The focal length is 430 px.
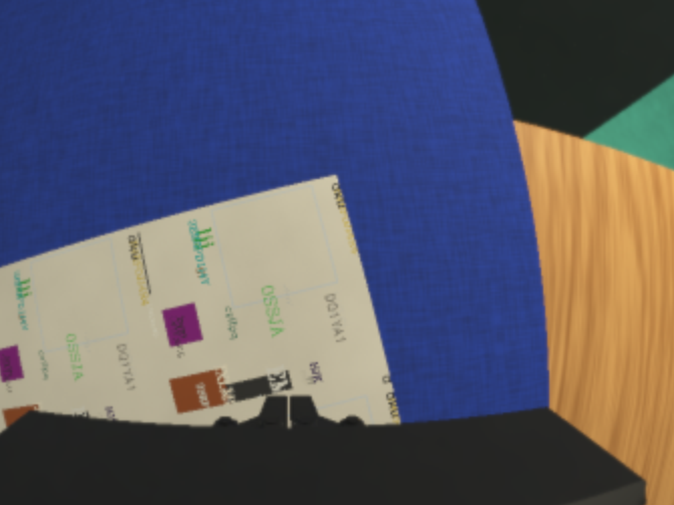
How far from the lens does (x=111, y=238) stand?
0.18 meters

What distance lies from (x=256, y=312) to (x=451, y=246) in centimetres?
9.3

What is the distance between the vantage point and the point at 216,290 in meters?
0.18

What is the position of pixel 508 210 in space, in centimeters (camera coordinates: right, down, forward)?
(8.4, -2.1, 20.1)

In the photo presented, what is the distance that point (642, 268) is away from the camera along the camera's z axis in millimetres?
209

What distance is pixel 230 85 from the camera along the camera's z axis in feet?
0.64

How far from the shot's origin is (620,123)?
52.81 inches

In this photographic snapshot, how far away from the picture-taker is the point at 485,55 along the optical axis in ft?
0.71

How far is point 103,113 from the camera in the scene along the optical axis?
187 millimetres

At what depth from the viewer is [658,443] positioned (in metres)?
0.20

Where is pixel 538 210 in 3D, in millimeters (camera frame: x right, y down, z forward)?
(104, -22, 206)

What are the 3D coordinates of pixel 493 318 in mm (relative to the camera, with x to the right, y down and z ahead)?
(74, 30, 191)

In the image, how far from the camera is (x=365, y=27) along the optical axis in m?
0.21
